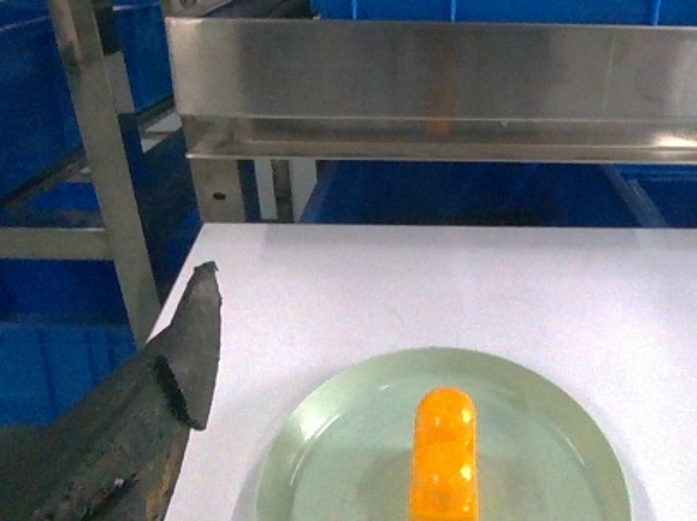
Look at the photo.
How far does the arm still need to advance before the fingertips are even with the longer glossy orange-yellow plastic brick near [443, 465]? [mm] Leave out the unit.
131

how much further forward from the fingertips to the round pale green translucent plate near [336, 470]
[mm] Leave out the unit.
167

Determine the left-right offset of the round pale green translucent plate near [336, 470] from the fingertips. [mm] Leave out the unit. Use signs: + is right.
-60

